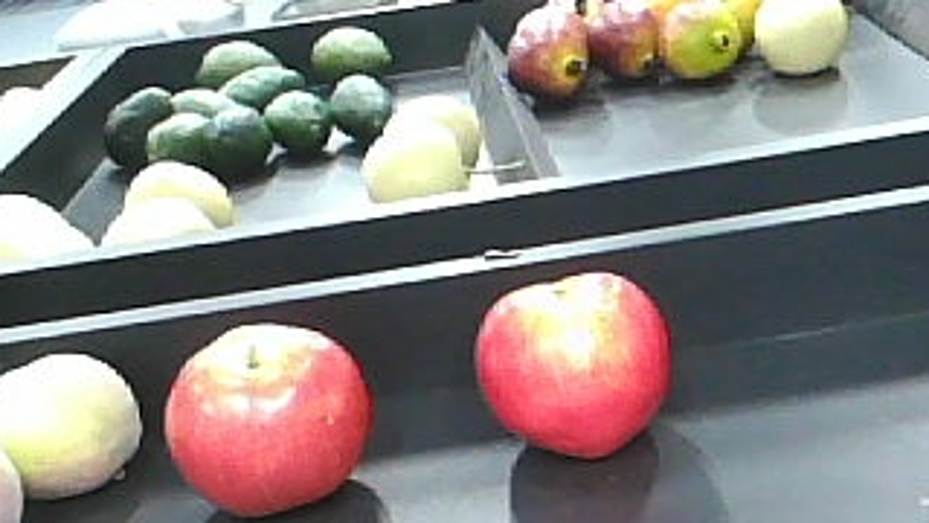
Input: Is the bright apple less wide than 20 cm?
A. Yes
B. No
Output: A. Yes
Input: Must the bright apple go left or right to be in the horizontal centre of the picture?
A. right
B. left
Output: A. right
